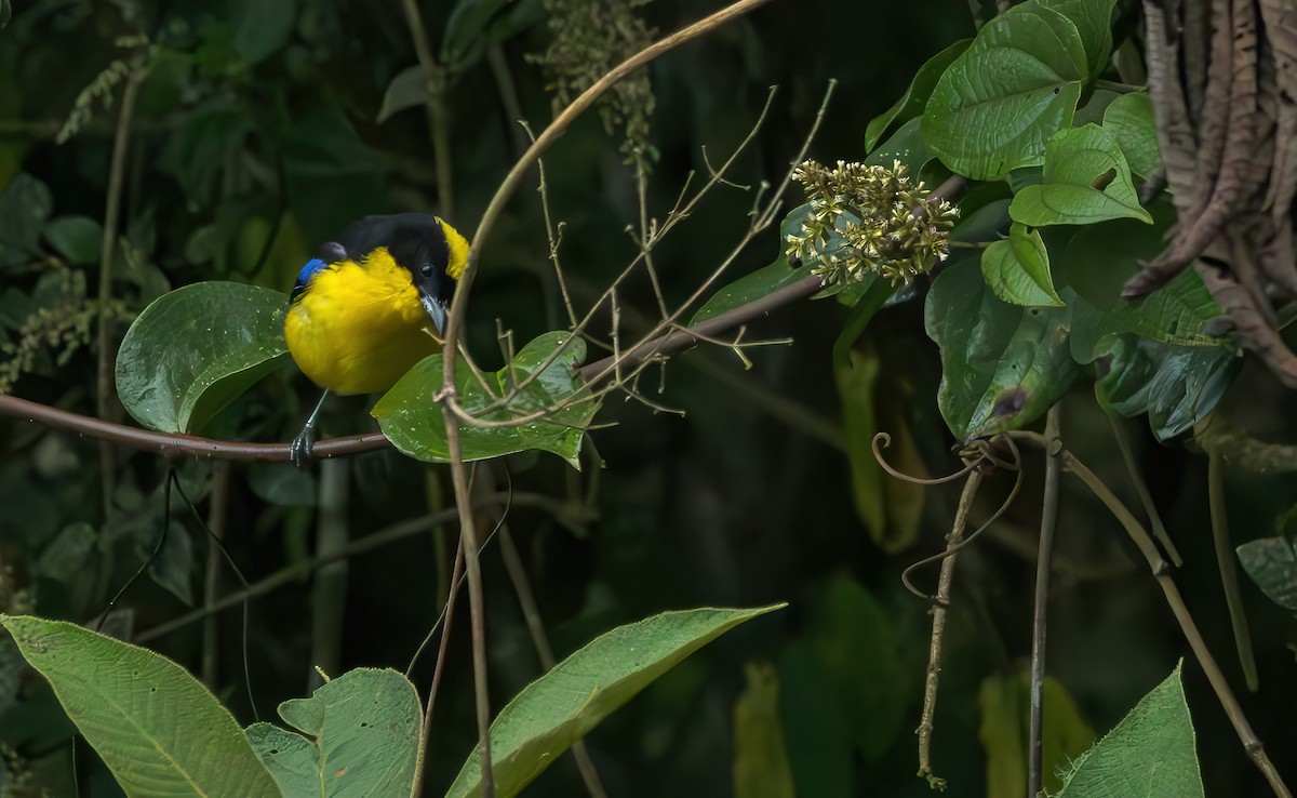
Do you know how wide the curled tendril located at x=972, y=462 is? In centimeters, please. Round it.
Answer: 6
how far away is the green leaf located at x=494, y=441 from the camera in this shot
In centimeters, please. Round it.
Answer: 68
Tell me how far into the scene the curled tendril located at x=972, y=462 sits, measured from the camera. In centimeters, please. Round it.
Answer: 71
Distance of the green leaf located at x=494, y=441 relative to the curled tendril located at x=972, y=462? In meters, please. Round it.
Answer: 0.19
